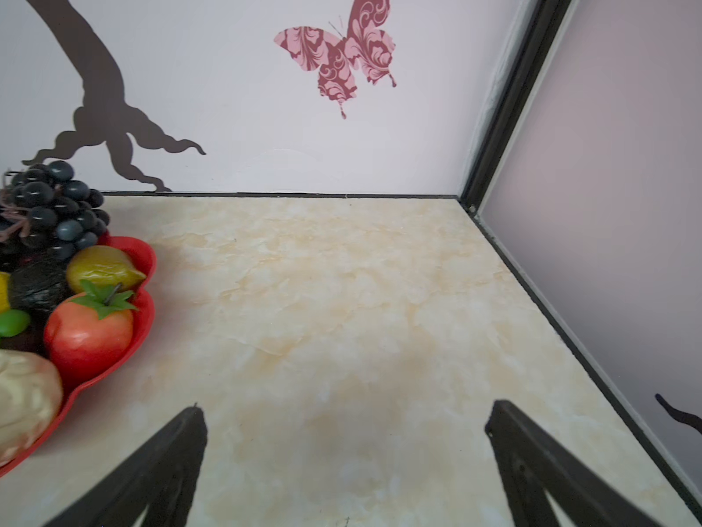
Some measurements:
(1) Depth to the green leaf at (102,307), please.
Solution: ~23.5 cm
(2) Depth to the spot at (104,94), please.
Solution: ~40.0 cm
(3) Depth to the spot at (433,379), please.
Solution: ~29.6 cm
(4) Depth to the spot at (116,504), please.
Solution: ~6.3 cm
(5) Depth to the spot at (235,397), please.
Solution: ~26.1 cm
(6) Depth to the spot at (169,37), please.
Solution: ~37.6 cm
